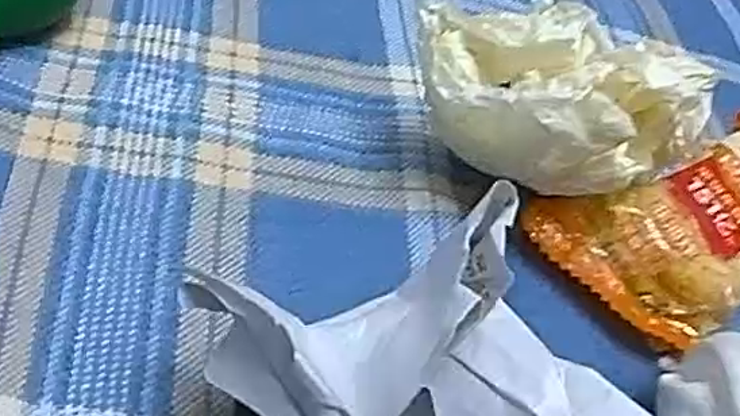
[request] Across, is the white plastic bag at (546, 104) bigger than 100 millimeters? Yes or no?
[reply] no
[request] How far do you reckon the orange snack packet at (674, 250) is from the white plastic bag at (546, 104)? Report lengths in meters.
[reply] 0.050 meters
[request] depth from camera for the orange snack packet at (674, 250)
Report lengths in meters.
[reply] 0.179 meters
